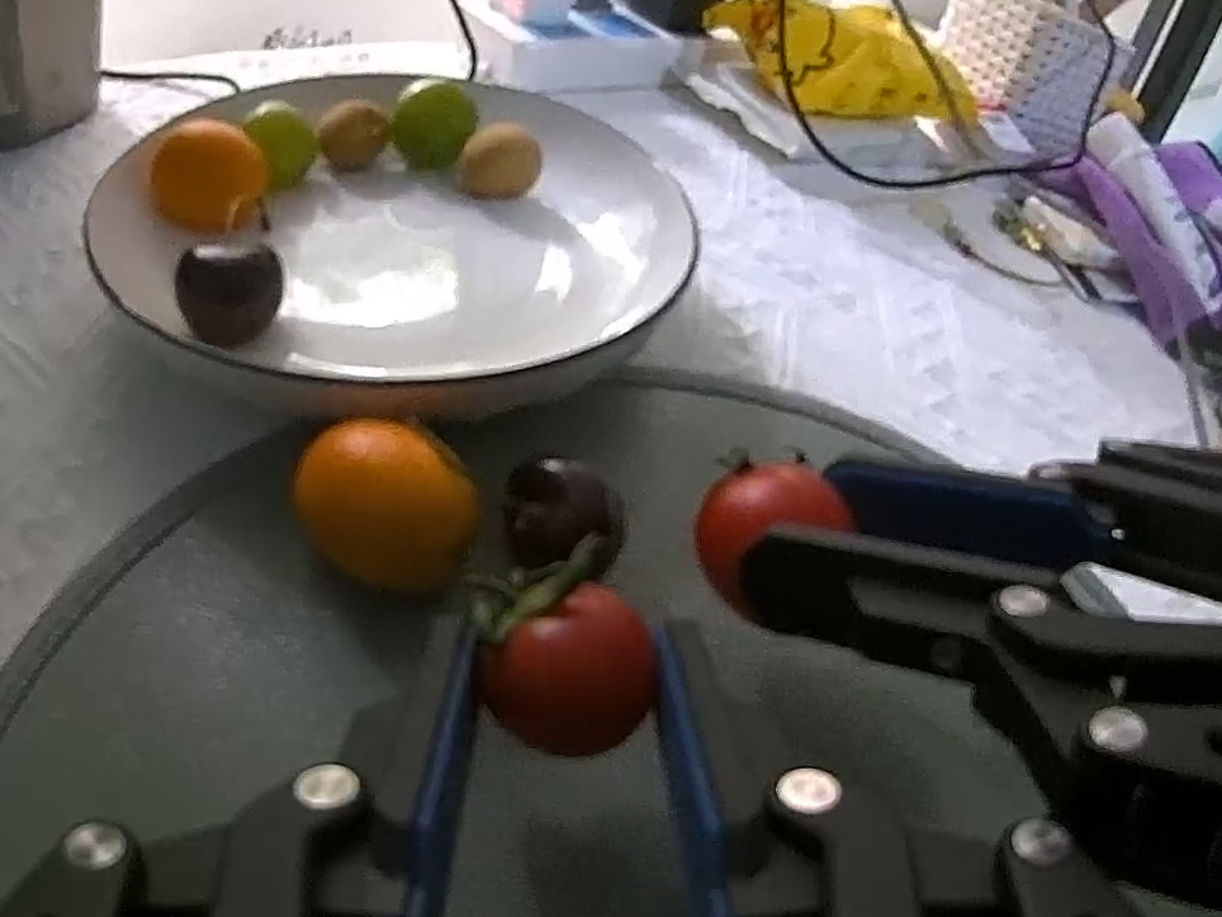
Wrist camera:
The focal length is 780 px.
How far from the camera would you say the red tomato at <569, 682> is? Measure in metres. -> approx. 0.105 metres
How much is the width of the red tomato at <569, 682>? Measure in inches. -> approx. 1.0 inches
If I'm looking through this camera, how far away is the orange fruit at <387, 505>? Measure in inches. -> approx. 5.3 inches
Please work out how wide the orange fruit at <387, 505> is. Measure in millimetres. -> approx. 36 millimetres
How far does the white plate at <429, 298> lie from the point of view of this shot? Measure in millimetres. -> approx. 214 millimetres
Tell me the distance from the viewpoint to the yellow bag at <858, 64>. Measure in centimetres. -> approx. 31.2 centimetres
